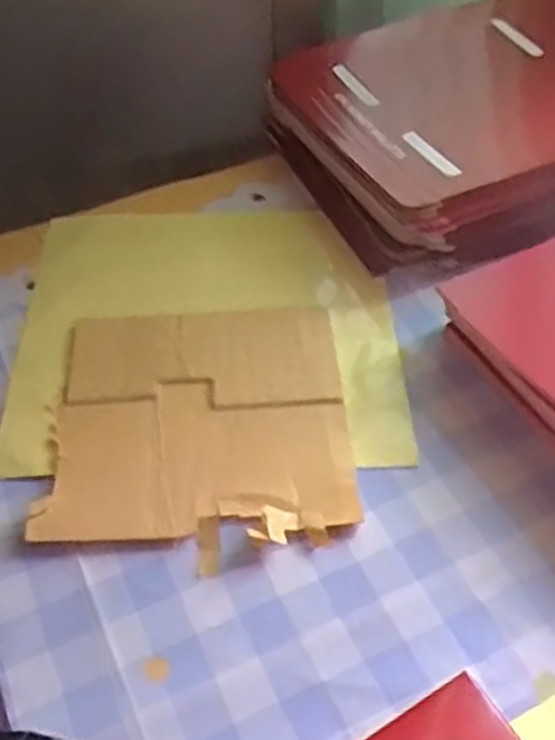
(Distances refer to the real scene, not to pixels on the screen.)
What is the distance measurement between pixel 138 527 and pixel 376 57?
0.481 m

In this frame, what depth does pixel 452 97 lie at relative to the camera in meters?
0.776

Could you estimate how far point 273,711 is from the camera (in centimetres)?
36.5

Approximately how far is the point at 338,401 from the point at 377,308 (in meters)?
0.080

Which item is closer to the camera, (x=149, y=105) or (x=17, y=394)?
(x=17, y=394)

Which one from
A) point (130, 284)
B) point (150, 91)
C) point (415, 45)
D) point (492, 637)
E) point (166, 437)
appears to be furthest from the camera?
point (150, 91)

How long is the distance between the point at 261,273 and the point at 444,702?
278mm

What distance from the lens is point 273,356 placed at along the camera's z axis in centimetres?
49.2

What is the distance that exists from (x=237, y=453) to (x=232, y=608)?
0.084 metres

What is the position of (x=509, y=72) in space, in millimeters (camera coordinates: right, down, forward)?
(201, -258, 741)

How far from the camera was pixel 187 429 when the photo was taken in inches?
18.11

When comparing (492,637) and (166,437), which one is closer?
(492,637)

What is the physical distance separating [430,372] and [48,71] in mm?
665

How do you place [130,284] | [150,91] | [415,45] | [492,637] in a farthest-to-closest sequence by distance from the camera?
[150,91] → [415,45] → [130,284] → [492,637]

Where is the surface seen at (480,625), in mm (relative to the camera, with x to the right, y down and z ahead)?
(90, 113, 388)

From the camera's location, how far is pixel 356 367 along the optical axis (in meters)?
0.493

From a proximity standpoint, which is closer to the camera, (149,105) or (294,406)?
(294,406)

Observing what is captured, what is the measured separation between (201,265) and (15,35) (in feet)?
1.617

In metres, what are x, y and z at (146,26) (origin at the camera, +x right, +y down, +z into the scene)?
(-0.136, -0.356, 0.874)

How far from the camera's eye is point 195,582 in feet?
1.317

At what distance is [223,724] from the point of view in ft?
1.186

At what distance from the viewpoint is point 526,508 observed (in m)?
0.429

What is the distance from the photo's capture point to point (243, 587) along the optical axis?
1.318 ft
